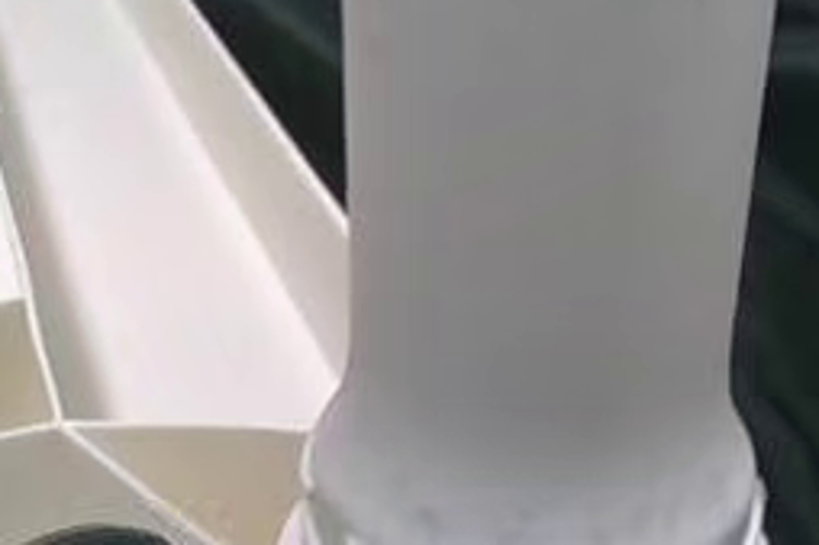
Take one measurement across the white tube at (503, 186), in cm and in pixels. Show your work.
True span ≈ 3.4 cm
Endpoints: (352, 178), (745, 199)
Apparent span = sqrt((745 - 352)^2 + (199 - 178)^2) = 394 px
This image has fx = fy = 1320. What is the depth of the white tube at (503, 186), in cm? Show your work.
Distance from the camera = focal length * true span / apparent span = 1320 * 3.4 / 394 = 11.4 cm
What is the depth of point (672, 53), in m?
0.101
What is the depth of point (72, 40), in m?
0.364
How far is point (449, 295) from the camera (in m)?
0.113
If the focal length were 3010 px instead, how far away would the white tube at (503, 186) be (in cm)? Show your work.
Distance from the camera = focal length * true span / apparent span = 3010 * 3.4 / 394 = 26.0 cm
